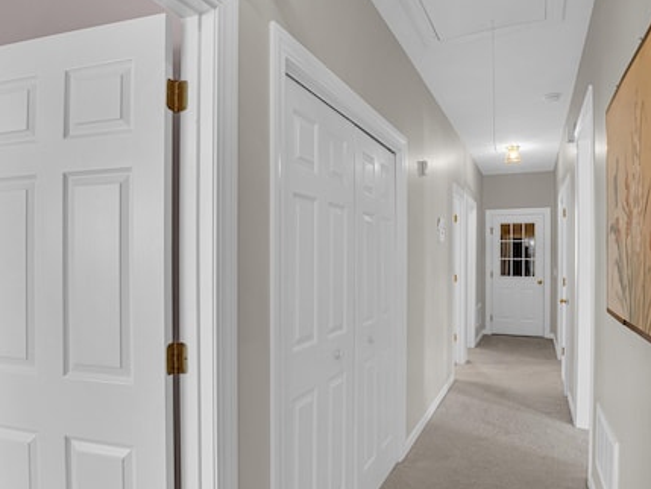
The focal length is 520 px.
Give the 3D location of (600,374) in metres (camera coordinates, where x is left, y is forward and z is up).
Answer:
(-1.33, 2.71, -0.64)

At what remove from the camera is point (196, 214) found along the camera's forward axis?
1.37 m

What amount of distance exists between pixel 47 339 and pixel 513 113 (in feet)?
16.0

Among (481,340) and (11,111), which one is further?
(481,340)

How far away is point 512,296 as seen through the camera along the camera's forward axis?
8846 mm

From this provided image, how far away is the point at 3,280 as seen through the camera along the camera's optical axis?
1.56 m

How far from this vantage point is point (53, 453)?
1462 millimetres

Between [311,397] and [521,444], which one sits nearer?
[311,397]

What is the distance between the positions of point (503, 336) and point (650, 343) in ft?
24.6

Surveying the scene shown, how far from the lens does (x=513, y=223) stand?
29.1 ft

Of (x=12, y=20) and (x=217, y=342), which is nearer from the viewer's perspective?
(x=217, y=342)

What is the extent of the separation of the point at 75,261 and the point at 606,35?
2.52m

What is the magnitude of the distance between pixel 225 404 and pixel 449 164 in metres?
4.45

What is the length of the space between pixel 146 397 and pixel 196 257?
0.41m

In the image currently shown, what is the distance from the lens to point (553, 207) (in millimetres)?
8534

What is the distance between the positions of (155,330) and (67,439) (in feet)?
1.57

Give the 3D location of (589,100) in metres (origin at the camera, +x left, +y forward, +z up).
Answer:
(-1.50, 3.20, 0.82)

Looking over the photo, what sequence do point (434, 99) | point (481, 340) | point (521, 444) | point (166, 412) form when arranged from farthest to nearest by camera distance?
point (481, 340) → point (434, 99) → point (521, 444) → point (166, 412)

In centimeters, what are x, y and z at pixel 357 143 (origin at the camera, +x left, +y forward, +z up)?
(-15, 264, 50)

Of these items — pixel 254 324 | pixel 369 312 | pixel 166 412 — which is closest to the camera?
pixel 166 412

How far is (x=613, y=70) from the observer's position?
2366 mm

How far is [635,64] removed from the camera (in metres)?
1.73

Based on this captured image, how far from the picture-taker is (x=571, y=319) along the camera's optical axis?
15.1 feet
